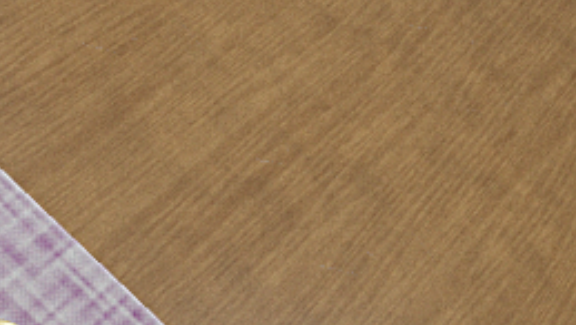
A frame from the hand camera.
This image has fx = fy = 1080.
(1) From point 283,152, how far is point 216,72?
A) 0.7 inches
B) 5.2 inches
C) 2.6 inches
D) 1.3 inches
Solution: B)
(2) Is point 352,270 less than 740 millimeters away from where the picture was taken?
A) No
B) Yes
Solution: A)
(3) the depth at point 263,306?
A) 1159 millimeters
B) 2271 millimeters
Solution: A)
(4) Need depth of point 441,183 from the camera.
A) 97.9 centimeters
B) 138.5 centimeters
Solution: B)
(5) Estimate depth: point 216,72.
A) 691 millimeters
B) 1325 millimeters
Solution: B)
